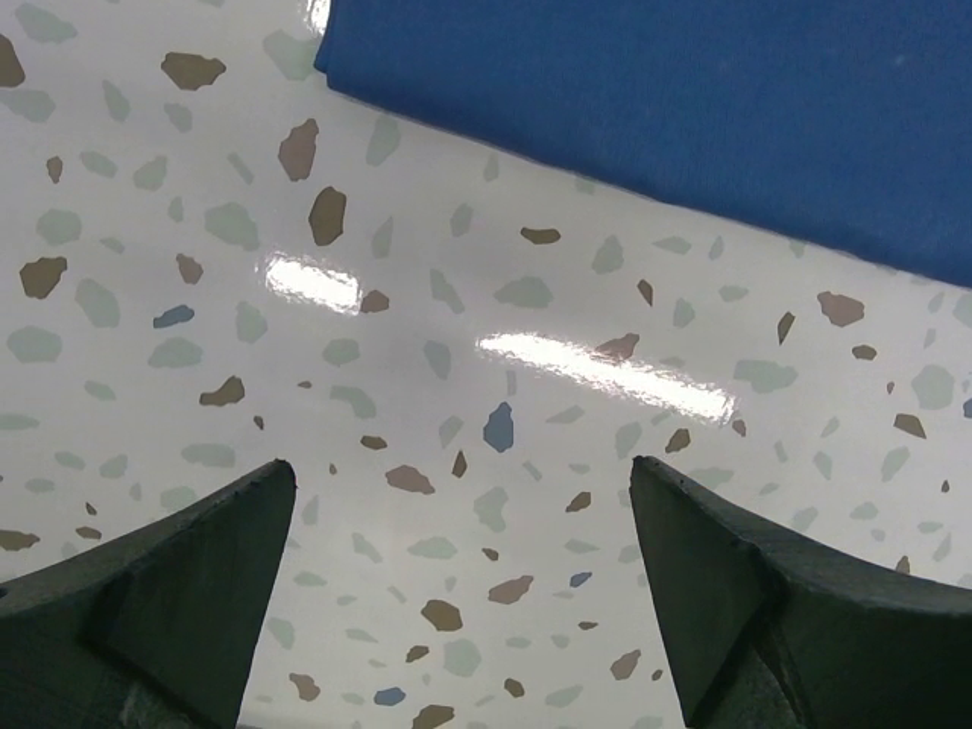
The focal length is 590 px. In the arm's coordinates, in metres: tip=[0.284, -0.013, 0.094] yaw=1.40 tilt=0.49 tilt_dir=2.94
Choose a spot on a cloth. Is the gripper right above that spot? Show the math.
Cloth: pixel (811, 120)
Going straight down, the gripper lands at: (467, 356)
Error right in the picture ≈ 0.114 m
Error up in the picture ≈ 0.085 m
Picture right, in the arm's axes = (cos(yaw), sin(yaw)) = (cos(1.40), sin(1.40)) = (0.170, 0.985)
Picture up, in the arm's axes = (-sin(yaw), cos(yaw)) = (-0.985, 0.170)
Move = error right × picture right + error up × picture up = 0.114 × (0.170, 0.985) + 0.085 × (-0.985, 0.170) = (-0.064, 0.127) m
Goal = tip + move = (0.284, -0.013) + (-0.064, 0.127) = (0.220, 0.114) m
Length of the move = √((-0.064)² + 0.127²) = 0.142 m
Lined up (within 0.02 m)? 0.142 ≥ 0.02, so no
